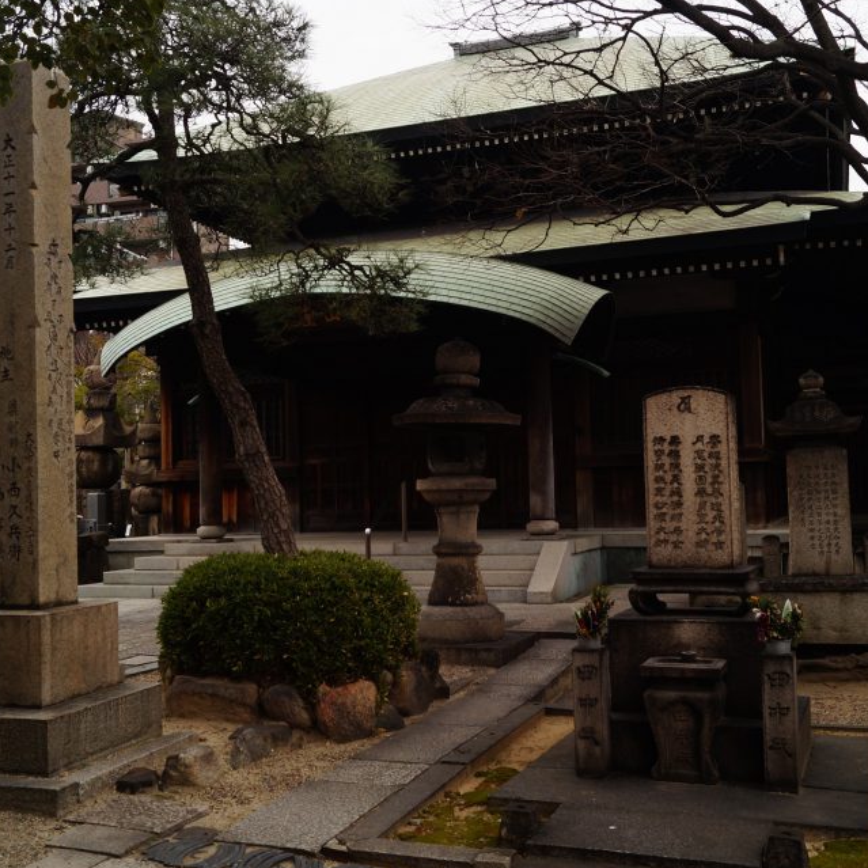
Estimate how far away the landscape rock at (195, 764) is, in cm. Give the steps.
Opposite edges: (164, 765), (221, 765)
Actual span ≈ 33.3 cm
Span in pixels = 221 - 164 = 57 px
Focal length ≈ 1010 px
Distance from the camera = focal length * actual span / span in pixels = 1010 * 33.3 / 57 = 590.1 cm
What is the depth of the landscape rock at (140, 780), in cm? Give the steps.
Opposite edges: (115, 787), (158, 774)
Actual span ≈ 25.6 cm
Span in pixels = sqrt((158 - 115)^2 + (787 - 774)^2) = 45 px
Distance from the camera = focal length * actual span / span in pixels = 1010 * 25.6 / 45 = 574.6 cm
